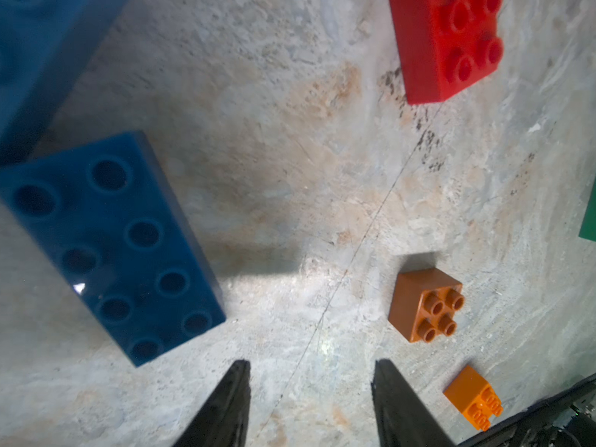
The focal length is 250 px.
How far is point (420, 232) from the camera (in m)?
0.15
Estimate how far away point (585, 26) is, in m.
0.15
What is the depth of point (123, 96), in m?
0.08
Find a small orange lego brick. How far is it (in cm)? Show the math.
Location: (471, 394)
Edges: (461, 413), (489, 384)
Apparent size = √((489 - 461)² + (413 - 384)²) = 40 px
Actual size ≈ 3.1 cm
Distance = focal length × actual size / apparent size = 250 × 3.1 / 40 = 19.4 cm
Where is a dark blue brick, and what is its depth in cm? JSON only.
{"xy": [92, 201], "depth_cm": 6.5}
